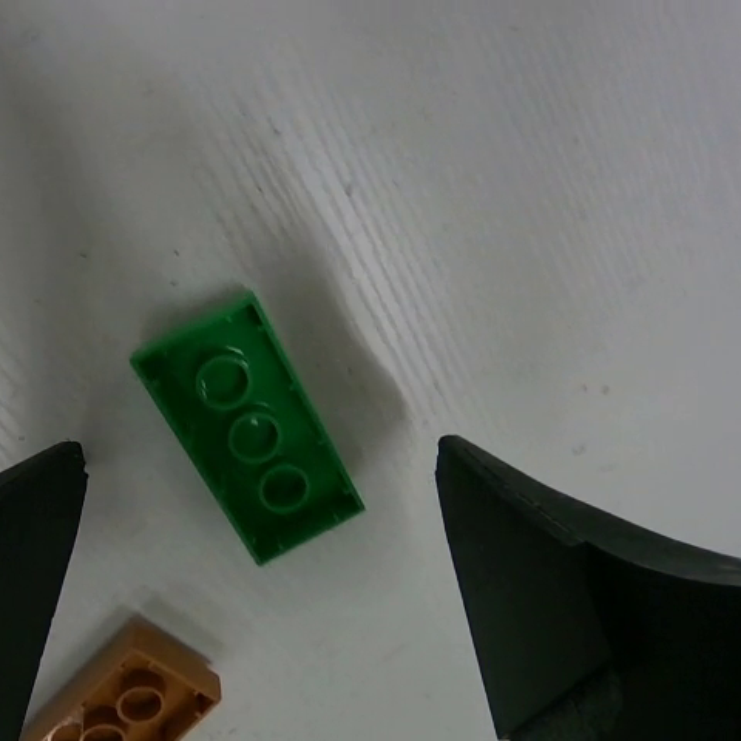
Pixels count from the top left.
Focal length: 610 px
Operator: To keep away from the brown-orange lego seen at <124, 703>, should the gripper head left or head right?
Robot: right
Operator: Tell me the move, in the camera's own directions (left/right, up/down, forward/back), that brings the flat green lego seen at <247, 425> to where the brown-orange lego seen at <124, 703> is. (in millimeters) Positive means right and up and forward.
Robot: [-35, -79, 19]
